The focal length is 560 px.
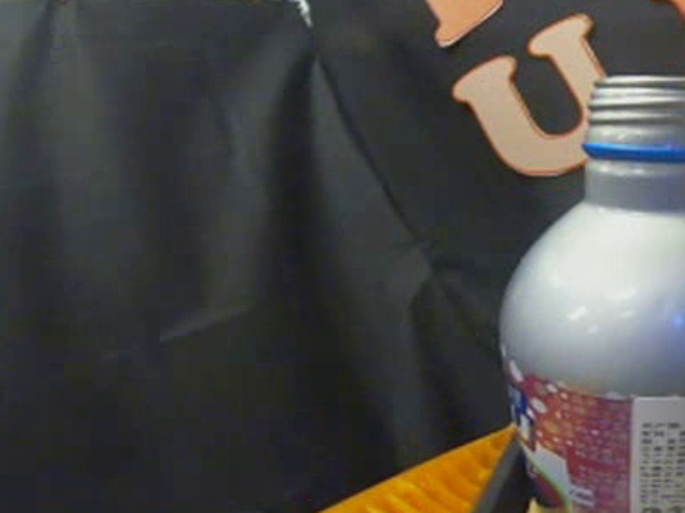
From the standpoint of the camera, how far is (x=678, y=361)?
3.14 inches

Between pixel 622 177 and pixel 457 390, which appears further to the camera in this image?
pixel 457 390

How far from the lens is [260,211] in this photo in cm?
104.6

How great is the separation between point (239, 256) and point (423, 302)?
0.377 metres

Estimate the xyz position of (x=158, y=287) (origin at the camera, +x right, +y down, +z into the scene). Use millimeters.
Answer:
(-328, 59, 940)

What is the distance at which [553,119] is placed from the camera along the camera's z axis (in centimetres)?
86.1

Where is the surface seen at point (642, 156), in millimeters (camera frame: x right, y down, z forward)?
(51, -20, 85)

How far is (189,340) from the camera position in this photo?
0.938m

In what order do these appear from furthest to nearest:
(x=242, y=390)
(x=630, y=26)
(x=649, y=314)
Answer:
(x=242, y=390) > (x=630, y=26) > (x=649, y=314)

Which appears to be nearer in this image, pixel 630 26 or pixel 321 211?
pixel 630 26

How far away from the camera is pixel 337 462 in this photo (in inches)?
37.67

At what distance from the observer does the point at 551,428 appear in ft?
0.335

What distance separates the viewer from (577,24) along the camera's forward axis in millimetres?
779

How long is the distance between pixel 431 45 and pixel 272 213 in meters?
0.465

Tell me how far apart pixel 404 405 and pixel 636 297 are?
100.3 cm

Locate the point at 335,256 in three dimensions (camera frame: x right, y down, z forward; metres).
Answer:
(-0.014, 0.000, 1.103)

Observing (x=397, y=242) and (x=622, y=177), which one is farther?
(x=397, y=242)

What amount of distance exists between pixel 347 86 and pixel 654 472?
1.189 metres

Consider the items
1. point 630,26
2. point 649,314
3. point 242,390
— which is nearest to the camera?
point 649,314

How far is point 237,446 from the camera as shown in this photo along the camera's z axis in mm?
908

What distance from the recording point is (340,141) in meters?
1.133

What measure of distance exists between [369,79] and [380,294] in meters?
0.495

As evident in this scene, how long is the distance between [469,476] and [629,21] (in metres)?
0.856
